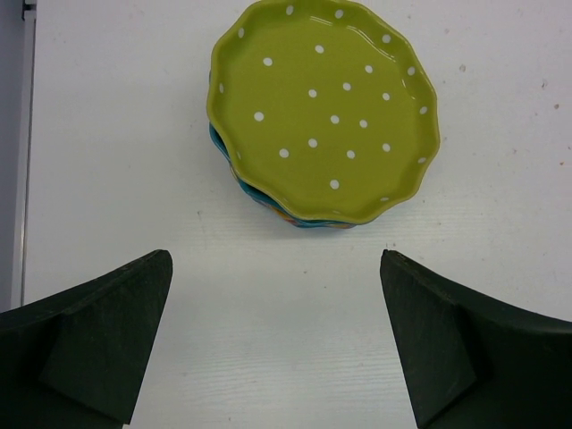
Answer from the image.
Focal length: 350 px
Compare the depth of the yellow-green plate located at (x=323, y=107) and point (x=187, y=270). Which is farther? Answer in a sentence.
Point (x=187, y=270) is further away.
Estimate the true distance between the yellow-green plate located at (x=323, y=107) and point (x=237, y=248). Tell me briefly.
Approximately 6.2 inches.
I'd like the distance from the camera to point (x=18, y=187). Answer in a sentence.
It's about 14.1 inches away.
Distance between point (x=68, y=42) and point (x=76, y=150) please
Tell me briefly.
Somewhere around 4.8 inches.
